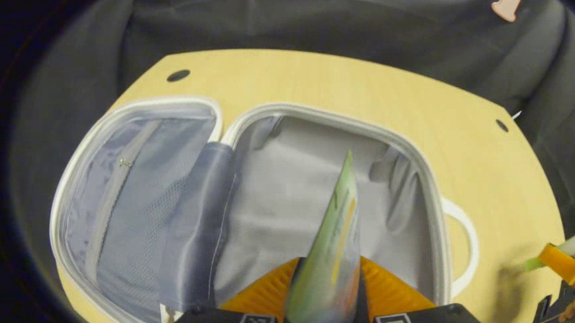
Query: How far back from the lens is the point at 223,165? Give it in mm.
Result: 189 mm
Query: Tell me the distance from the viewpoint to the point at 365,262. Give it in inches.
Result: 4.8 in
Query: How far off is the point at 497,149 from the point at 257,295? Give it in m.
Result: 0.603 m
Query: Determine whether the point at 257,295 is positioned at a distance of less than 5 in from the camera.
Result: yep
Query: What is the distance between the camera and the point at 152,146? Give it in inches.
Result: 9.2 in
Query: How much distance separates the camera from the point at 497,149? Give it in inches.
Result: 13.1 in
